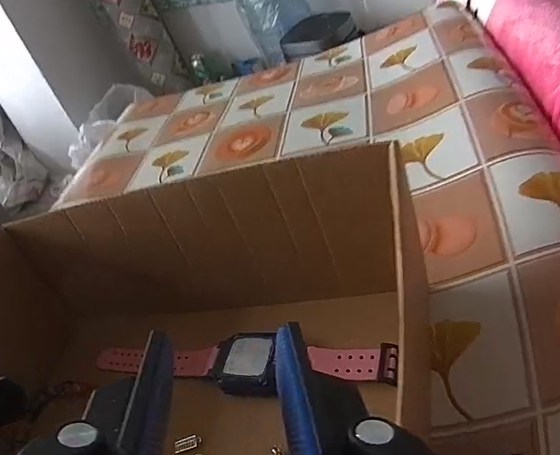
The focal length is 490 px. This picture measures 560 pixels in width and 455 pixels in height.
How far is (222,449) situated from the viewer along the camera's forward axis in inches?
10.34

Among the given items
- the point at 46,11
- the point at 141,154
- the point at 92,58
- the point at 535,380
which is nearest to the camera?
the point at 535,380

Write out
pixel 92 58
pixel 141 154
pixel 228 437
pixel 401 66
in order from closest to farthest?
pixel 228 437, pixel 401 66, pixel 141 154, pixel 92 58

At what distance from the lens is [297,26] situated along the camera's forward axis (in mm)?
1720

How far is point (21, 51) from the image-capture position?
1.513 meters

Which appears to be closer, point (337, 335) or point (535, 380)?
point (535, 380)

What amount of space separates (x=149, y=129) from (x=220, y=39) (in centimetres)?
151.5

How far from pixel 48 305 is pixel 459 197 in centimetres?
33.6

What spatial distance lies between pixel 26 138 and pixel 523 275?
1.967 metres

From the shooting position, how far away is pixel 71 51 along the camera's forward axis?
1.737 m

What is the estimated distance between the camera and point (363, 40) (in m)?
0.654

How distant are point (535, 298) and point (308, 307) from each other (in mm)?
149

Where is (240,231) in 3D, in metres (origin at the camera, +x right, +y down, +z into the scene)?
(-0.024, 0.002, 0.298)

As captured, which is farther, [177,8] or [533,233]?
[177,8]

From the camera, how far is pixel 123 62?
6.553 ft

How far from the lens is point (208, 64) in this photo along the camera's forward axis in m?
2.035

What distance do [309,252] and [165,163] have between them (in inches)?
13.02

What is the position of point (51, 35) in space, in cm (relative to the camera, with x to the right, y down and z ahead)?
(-86.9, -75.4, 163.0)

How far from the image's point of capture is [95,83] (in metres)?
1.850

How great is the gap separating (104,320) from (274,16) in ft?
5.407

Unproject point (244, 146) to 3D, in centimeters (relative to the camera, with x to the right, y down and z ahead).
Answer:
(-3.9, -9.0, 53.7)

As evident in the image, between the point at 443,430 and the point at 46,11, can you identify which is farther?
the point at 46,11

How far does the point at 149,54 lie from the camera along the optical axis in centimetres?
186.6
